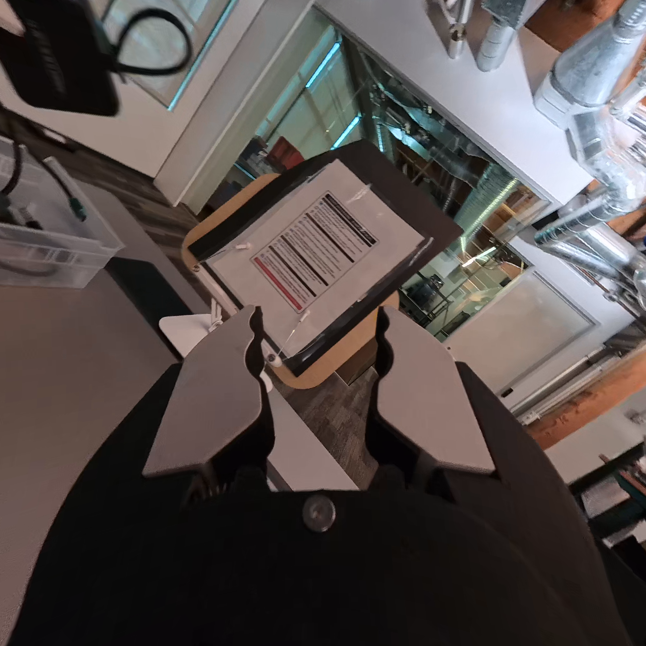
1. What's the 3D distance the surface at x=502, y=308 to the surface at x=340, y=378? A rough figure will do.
233 cm.
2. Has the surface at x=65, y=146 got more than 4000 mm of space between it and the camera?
No.
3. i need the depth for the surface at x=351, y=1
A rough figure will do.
249 cm.
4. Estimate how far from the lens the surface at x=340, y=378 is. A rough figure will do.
294 cm.
